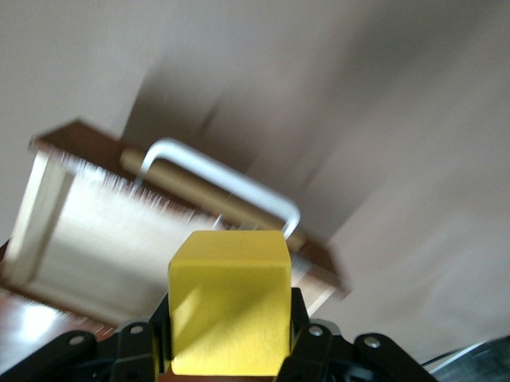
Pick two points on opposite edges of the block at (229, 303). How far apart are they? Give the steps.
Actual span ≈ 5.1 cm
Endpoints: (169, 303), (291, 303)
Span in the image = 291 − 169 = 122 px
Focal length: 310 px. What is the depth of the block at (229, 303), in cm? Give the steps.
Distance from the camera = focal length × actual span / span in the image = 310 × 5.1 / 122 = 13.0 cm
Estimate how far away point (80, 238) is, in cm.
37.0
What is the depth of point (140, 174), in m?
0.278
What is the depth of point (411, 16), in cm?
35.1
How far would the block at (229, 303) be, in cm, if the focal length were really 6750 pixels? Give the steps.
Distance from the camera = focal length × actual span / span in the image = 6750 × 5.1 / 122 = 282.2 cm
